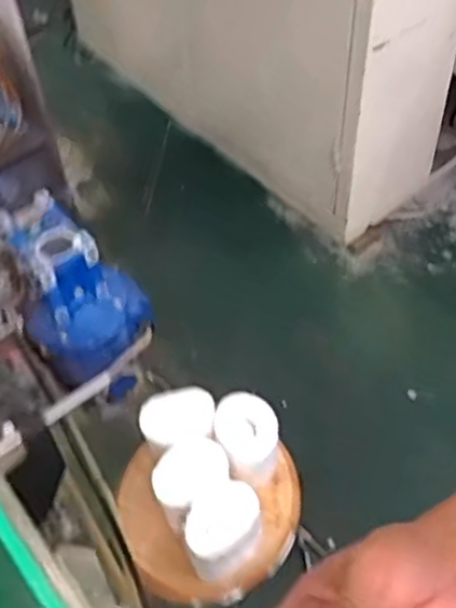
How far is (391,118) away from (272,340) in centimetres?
91.5

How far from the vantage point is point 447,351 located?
5.998 ft

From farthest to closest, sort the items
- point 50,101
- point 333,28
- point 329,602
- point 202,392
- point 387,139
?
point 387,139, point 50,101, point 333,28, point 202,392, point 329,602

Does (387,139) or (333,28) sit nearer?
(333,28)

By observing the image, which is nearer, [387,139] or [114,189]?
[114,189]

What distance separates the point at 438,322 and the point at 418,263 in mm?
173

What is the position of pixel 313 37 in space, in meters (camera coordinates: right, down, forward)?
(0.197, -0.625, 1.560)

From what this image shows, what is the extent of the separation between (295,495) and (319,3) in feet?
3.366

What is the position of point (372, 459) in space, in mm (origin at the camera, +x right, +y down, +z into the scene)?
(375, 396, 1826)

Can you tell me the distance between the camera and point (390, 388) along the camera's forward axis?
184.2 cm

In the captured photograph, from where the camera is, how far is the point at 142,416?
1.089 m

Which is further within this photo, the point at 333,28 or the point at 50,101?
the point at 50,101

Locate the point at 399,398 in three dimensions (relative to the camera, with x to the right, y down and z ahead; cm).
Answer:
(45.3, 24.6, 183.9)

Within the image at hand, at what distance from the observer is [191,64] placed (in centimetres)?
186.7

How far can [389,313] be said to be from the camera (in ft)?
6.083

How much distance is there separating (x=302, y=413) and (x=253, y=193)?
0.641 metres

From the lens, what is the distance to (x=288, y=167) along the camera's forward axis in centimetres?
191.0

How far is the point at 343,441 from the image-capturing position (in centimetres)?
183.8

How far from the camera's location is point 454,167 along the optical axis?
2.078m

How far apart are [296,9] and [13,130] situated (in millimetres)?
859

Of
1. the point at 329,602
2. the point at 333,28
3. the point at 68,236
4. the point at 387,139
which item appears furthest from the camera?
the point at 387,139

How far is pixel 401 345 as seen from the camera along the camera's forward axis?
1851 millimetres

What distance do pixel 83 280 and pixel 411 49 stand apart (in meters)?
1.322
